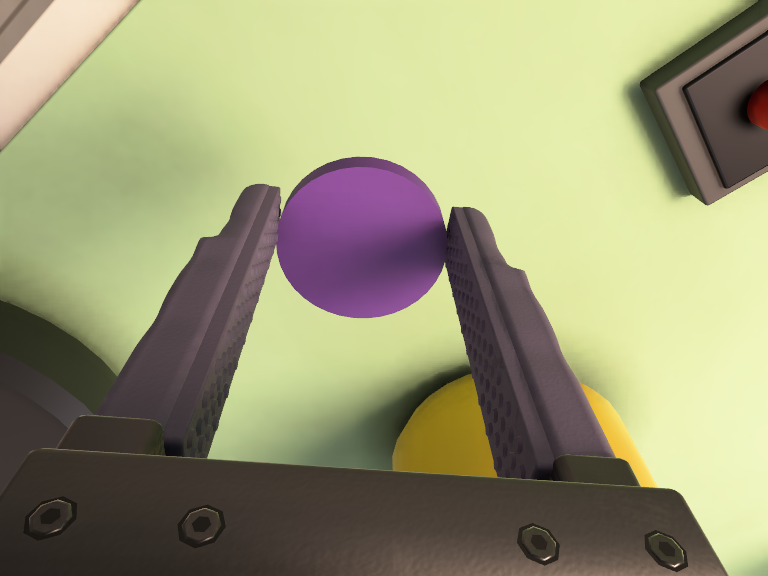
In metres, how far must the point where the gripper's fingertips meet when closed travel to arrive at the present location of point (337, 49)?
0.168

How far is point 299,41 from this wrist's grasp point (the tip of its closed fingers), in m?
0.172

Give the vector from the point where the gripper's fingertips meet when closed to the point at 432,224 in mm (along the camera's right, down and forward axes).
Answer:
(21, 2, -8)

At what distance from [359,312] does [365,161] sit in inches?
2.04

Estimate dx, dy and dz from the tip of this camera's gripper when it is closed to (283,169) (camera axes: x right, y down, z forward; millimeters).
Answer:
(-58, -53, 160)

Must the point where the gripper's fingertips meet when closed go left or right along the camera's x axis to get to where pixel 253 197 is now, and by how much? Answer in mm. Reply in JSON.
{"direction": "left", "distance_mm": 31}

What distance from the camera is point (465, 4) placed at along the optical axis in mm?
279

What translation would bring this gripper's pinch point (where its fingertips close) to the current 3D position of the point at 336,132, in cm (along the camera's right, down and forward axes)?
(-2.3, -7.3, 14.8)

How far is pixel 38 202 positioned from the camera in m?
0.335

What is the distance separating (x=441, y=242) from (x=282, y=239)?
50mm

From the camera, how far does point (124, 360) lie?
0.409 meters

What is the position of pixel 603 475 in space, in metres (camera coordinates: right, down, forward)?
(0.033, 0.028, 0.078)

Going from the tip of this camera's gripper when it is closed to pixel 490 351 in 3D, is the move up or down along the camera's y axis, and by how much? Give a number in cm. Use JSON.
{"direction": "down", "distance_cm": 3.5}

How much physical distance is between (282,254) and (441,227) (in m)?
0.051

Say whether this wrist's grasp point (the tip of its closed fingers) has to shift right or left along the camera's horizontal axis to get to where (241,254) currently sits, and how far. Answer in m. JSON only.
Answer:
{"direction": "left", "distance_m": 0.028}

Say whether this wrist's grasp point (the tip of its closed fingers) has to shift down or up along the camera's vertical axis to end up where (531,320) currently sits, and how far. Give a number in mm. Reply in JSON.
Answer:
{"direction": "down", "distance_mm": 29}

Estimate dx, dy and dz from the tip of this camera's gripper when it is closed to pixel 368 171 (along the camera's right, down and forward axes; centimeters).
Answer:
(0.2, -1.2, -1.8)

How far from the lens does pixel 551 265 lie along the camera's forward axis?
1.215ft

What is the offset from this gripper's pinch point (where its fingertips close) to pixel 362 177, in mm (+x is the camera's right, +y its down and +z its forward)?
(0, -10, -17)

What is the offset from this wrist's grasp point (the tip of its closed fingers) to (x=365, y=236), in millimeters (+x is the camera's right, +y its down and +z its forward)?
(1, 6, -6)
